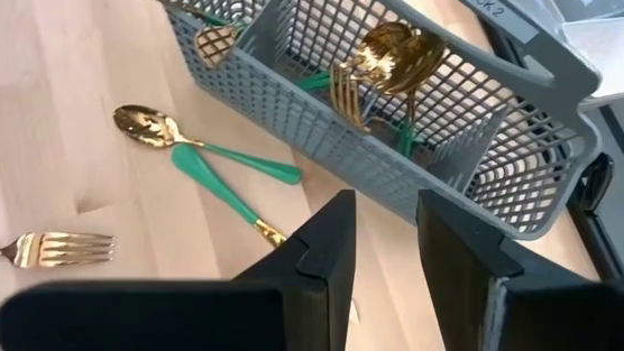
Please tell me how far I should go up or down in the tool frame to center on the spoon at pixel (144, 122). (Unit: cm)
3.7 down
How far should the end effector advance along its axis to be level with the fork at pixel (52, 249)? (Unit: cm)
14.7
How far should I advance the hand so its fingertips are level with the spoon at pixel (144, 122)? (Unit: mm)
216
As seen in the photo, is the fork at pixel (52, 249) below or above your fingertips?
below
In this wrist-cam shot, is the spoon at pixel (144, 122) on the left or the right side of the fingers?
left
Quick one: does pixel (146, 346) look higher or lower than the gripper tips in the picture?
lower
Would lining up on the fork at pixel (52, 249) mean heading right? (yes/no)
no
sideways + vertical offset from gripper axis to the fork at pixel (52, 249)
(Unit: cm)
25.6 left, 12.4 down
